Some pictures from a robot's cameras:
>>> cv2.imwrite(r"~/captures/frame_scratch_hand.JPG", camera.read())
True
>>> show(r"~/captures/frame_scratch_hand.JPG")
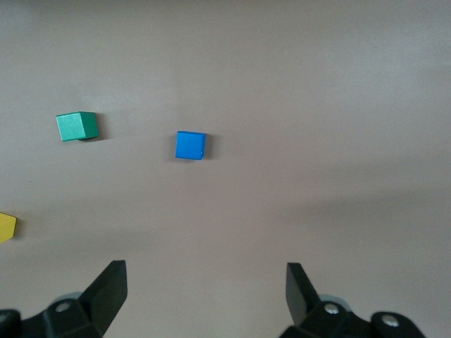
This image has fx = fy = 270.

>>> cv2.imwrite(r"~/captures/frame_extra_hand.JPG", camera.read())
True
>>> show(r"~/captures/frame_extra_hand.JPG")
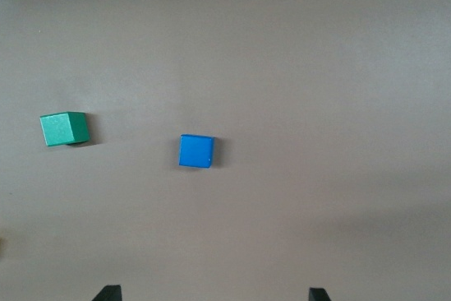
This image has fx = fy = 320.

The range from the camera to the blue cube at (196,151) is 511 mm.
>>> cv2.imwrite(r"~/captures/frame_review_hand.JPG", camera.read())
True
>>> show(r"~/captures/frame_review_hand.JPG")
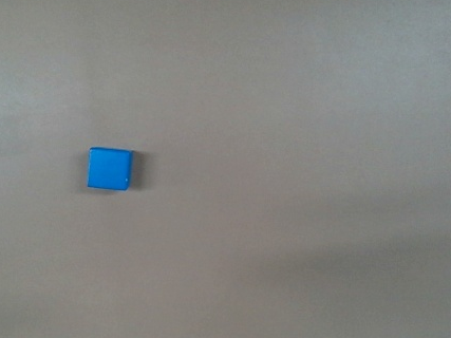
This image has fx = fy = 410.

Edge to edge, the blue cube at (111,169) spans 54 mm.
